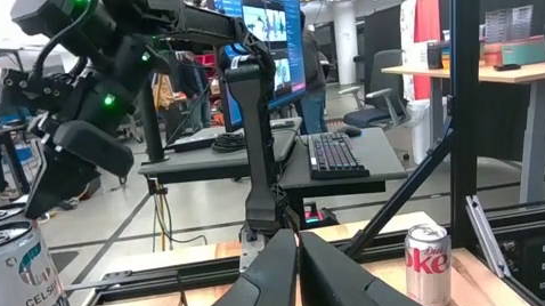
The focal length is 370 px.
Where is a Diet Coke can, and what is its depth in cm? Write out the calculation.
Pixel: (428, 252)
Edges: (406, 266), (449, 266)
Size in pixels = 449 - 406 = 43 px
Actual size: about 6.1 cm
Depth = focal length * actual size / size in pixels = 370 * 6.1 / 43 = 52.5 cm
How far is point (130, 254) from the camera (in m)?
2.72
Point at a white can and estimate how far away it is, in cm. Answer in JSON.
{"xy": [5, 259], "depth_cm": 28.1}
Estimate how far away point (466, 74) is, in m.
0.62
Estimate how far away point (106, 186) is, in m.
4.34
